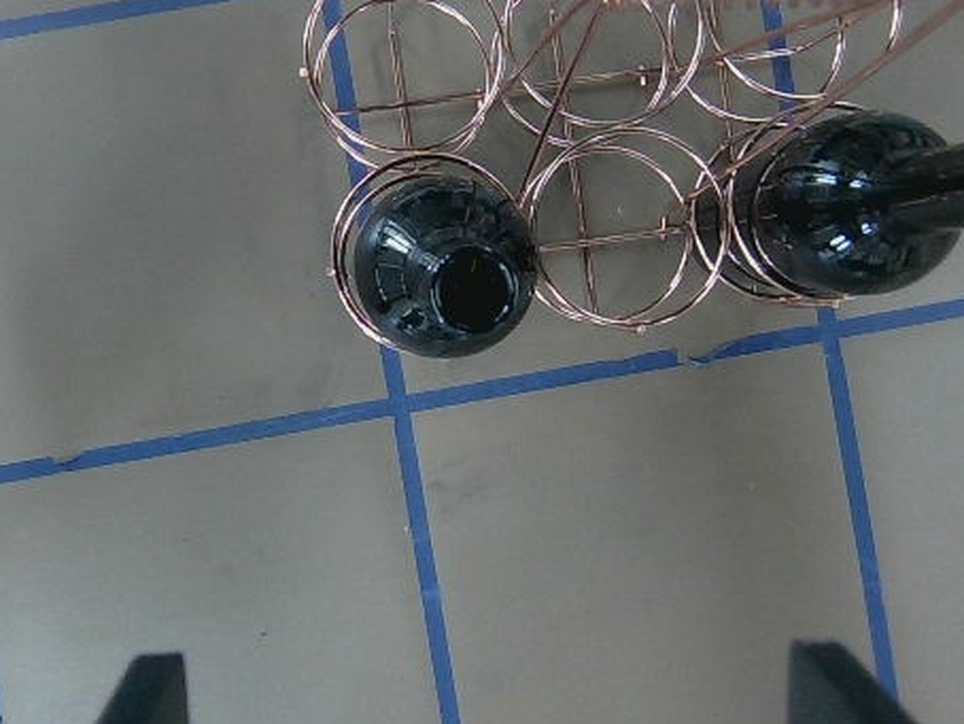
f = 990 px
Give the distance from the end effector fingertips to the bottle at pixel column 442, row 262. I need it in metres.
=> Roughly 0.140 m.
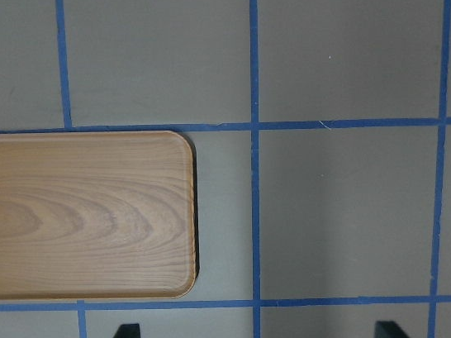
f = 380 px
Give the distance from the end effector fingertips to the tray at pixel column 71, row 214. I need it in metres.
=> Roughly 0.415 m.
